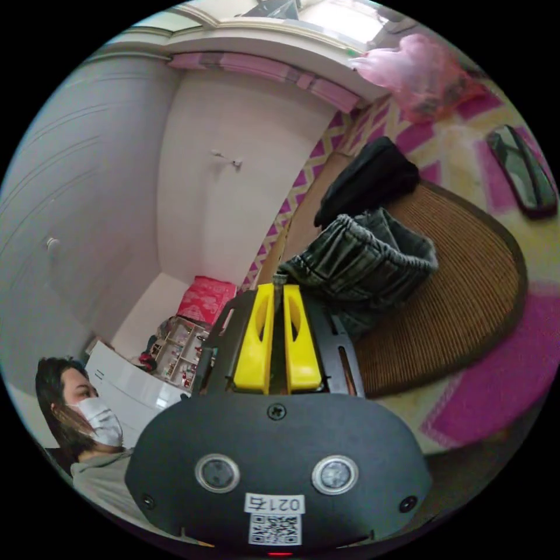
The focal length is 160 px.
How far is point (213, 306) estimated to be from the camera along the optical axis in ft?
10.714

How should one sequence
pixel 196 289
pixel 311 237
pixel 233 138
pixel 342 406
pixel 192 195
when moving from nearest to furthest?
1. pixel 342 406
2. pixel 311 237
3. pixel 233 138
4. pixel 192 195
5. pixel 196 289

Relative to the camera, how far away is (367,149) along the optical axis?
0.363 meters

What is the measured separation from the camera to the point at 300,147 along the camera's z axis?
1.575 metres

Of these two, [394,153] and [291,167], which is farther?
[291,167]

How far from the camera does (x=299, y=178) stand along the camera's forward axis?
6.041ft

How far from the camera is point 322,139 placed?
1.449m

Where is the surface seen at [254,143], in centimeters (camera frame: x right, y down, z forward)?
(-32.4, -173.0, 159.9)

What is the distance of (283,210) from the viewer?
2179 mm

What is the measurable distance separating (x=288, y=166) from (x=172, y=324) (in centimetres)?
359.0

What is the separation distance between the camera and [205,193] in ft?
7.060

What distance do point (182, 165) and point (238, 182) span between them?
94.2 centimetres

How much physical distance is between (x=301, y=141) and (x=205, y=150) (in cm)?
128.2

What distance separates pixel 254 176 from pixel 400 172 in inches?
82.58

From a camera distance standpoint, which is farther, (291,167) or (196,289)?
(196,289)

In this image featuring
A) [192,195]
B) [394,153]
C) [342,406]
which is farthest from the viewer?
[192,195]

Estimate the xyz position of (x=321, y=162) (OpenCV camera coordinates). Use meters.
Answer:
(0.495, -1.464, 1.650)

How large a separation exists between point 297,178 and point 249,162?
2.176 feet

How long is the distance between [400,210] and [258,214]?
7.498ft

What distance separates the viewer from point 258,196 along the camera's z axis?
6.952ft

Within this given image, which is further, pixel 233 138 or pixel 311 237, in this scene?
pixel 233 138

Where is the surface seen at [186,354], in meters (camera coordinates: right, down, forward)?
(-1.975, 1.506, 2.985)

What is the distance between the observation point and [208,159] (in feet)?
5.784
